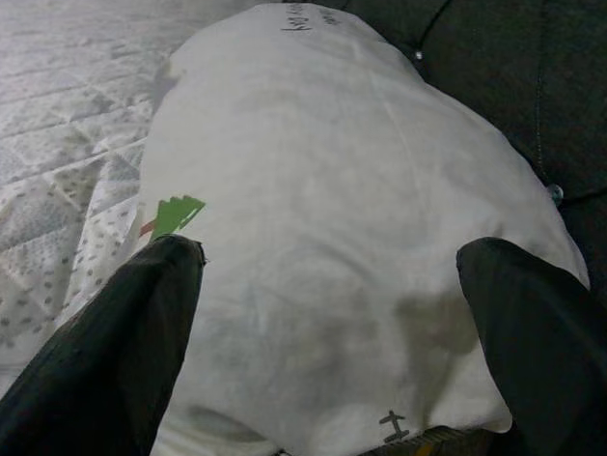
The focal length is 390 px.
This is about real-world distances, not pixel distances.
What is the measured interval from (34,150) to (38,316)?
0.271m

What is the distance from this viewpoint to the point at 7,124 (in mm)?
538

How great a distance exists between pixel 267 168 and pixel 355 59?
0.158 m

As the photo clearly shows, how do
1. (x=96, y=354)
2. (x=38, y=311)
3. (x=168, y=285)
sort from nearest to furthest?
(x=96, y=354) → (x=168, y=285) → (x=38, y=311)

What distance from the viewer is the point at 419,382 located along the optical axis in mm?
247

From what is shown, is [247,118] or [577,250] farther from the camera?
[247,118]

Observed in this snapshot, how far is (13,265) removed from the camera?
0.369 m

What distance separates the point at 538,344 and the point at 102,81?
766 millimetres

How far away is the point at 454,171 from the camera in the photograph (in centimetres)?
24.7

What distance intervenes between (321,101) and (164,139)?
151 millimetres

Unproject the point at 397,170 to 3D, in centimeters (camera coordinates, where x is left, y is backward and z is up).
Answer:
(-6.0, -24.9, 3.6)

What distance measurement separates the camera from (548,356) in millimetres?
69

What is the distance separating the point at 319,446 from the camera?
25.4 cm

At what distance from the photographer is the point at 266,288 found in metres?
0.237

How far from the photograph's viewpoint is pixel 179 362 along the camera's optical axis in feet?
0.291

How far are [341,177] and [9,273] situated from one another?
325 mm

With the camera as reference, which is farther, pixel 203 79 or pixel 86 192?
pixel 86 192

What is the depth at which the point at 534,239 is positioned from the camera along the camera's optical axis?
0.746ft

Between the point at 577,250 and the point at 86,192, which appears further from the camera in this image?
the point at 86,192

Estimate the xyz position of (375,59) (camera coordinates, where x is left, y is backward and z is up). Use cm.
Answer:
(-6.8, -36.3, 15.7)

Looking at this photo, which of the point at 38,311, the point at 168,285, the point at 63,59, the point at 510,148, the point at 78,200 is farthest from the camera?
the point at 63,59

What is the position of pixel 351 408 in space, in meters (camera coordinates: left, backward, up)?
(-0.031, -0.254, -0.117)

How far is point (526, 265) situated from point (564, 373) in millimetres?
22
